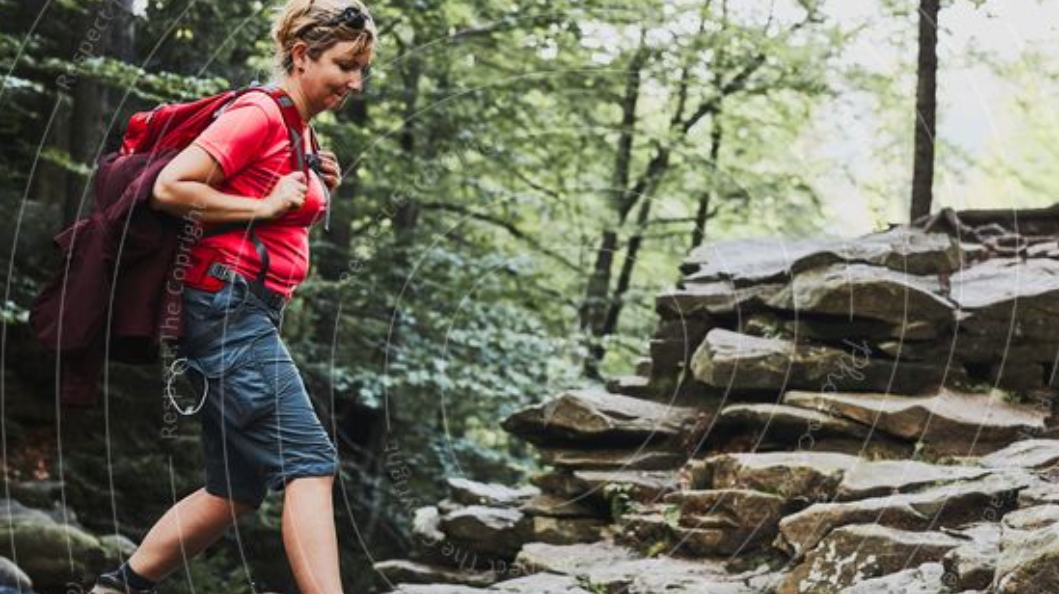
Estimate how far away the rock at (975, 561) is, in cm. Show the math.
Endpoints: (977, 525), (976, 590)
Actual size ≈ 31.2 cm
Apparent size = √((977 - 976)² + (590 - 525)²) = 65 px
Focal length ≈ 1190 px
Distance from the camera = focal length · actual size / apparent size = 1190 · 31.2 / 65 = 571.2 cm
